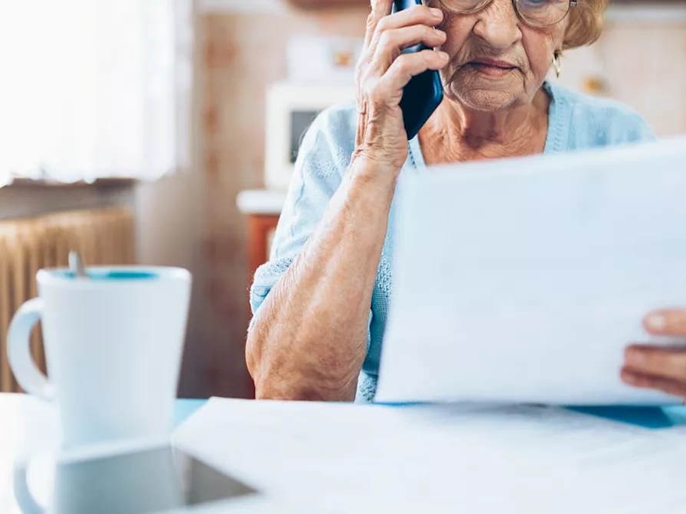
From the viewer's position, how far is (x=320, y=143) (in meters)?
1.16

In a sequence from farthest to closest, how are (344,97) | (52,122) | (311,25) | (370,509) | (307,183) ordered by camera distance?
(311,25)
(344,97)
(52,122)
(307,183)
(370,509)

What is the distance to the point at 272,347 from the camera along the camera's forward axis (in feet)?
2.99

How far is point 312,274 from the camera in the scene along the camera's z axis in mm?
908

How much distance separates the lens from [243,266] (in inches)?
129

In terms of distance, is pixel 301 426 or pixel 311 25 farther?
pixel 311 25

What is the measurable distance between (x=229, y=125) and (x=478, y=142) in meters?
2.20

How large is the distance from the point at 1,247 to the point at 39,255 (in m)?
0.17

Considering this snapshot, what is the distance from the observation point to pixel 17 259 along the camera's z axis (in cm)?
179

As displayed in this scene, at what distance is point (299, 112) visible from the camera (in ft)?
8.99

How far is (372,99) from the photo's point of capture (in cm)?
95

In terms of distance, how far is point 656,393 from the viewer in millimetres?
680

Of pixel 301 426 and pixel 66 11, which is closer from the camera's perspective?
pixel 301 426

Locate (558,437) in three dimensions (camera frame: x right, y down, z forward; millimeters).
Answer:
(161, 135, 629)

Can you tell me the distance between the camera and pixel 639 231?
22.0 inches

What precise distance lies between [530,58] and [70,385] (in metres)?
0.68

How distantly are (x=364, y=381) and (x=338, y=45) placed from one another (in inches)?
84.8

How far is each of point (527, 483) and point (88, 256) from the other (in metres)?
1.78

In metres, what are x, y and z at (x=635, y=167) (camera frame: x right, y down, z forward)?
(0.18, -0.06, 0.53)

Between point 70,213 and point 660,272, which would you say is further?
point 70,213

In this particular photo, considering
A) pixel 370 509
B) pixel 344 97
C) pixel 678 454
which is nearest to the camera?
pixel 370 509

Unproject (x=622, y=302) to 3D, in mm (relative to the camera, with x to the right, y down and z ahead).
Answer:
(199, 32, 599)

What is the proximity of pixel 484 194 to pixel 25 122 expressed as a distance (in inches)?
59.7
